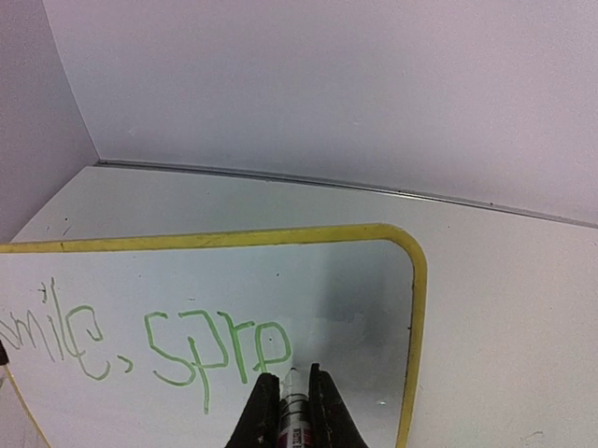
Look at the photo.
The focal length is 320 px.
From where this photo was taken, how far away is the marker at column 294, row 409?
The marker at column 294, row 409 sits about 7.6 cm away.
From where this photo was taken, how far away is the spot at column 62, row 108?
The spot at column 62, row 108 sits about 55.3 cm away.
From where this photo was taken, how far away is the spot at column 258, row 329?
The spot at column 258, row 329 sits about 13.9 cm away.
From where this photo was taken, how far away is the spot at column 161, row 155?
The spot at column 161, row 155 sits about 61.4 cm away.
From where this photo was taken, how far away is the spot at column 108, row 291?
The spot at column 108, row 291 sits about 14.2 cm away.
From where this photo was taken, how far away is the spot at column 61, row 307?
The spot at column 61, row 307 sits about 14.8 cm away.
